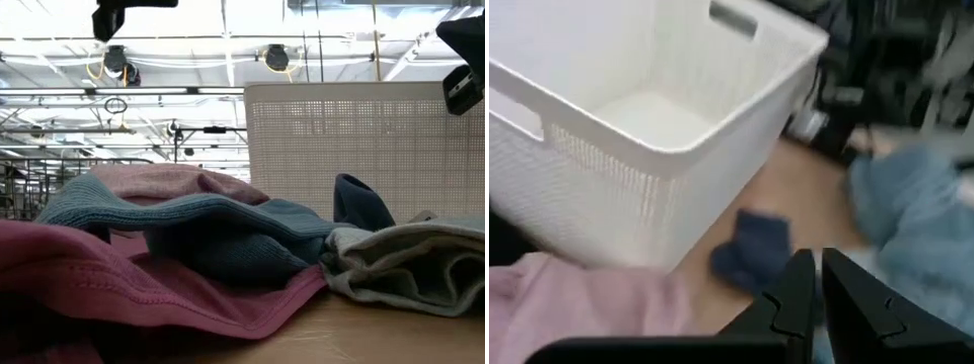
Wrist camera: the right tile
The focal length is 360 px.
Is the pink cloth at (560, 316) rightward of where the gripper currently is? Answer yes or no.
no
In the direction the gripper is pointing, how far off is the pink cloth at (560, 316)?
0.102 metres
